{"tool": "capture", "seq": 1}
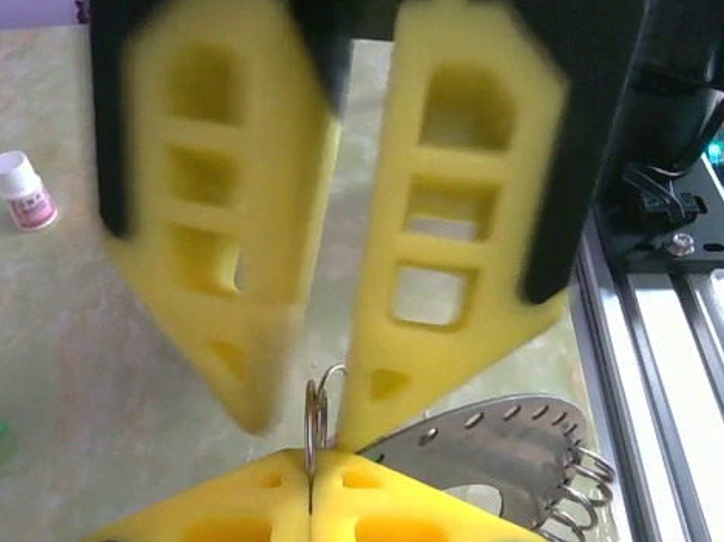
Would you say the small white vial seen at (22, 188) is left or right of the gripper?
left
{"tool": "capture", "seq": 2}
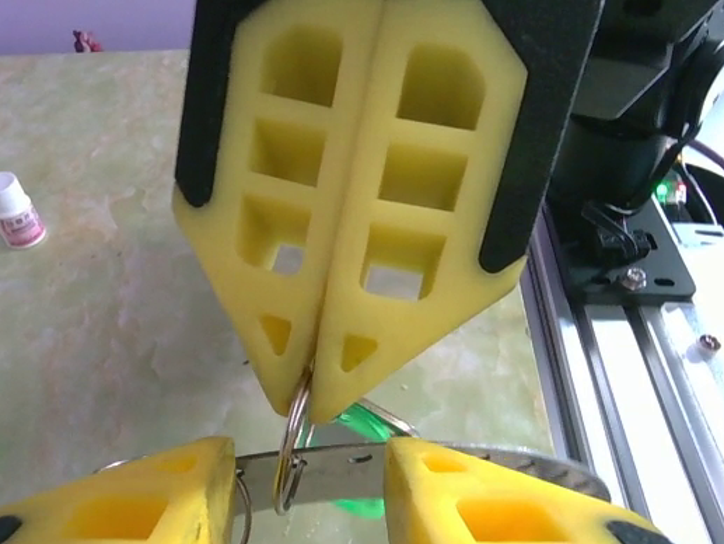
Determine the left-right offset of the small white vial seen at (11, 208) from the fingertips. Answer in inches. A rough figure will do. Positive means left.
8
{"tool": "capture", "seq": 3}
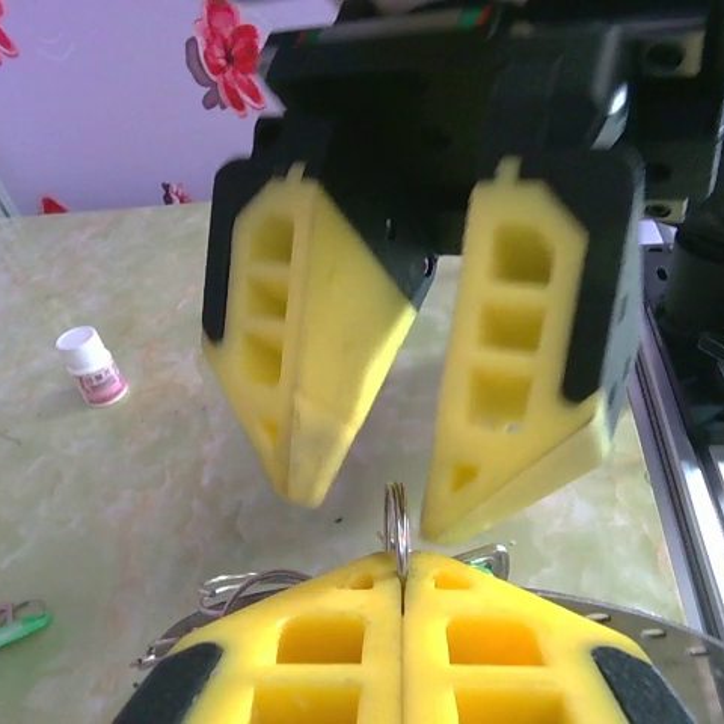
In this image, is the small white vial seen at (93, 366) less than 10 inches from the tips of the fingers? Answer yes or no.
no
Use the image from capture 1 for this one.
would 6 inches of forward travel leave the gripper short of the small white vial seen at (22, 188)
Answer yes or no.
yes
